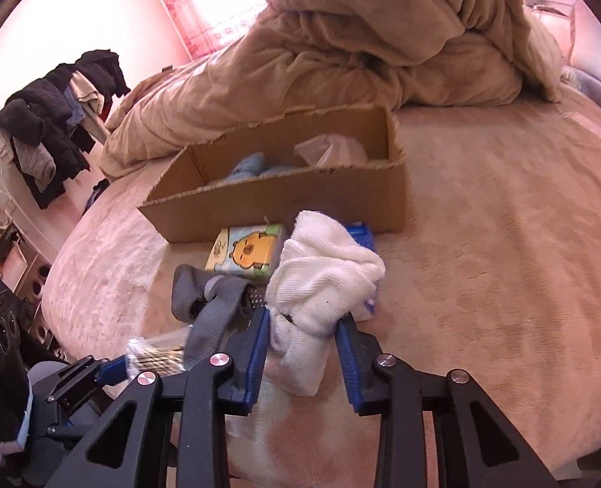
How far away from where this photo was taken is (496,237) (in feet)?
0.50

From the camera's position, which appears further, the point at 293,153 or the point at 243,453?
the point at 293,153

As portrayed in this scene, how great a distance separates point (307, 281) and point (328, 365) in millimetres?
71

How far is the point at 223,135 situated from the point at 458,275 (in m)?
0.29

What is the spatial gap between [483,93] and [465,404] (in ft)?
1.58

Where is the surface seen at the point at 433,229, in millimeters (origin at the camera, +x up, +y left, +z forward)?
(12, -106, 179)

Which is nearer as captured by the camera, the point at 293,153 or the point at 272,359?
the point at 272,359

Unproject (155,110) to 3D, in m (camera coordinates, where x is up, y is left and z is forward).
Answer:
(0.331, 0.357, 0.473)

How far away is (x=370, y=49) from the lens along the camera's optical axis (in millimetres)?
277

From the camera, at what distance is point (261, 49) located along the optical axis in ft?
1.03

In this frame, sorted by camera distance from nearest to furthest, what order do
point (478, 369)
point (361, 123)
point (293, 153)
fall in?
point (478, 369)
point (361, 123)
point (293, 153)

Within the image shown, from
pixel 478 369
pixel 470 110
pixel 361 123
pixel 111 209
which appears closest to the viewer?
pixel 478 369

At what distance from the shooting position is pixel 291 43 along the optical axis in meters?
0.32

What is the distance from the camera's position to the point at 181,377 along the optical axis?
7.0cm

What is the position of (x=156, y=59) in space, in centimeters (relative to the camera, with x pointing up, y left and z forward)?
(194.9, 151.3, 173.7)

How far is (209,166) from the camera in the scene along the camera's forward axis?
1.011ft

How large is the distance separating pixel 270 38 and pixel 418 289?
42.4 centimetres

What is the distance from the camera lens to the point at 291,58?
0.33 m

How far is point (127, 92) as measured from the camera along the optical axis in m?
1.23

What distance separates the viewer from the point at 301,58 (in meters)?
0.32

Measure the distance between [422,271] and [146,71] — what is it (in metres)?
2.82

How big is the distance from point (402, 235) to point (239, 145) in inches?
8.41

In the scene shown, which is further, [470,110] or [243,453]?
[470,110]
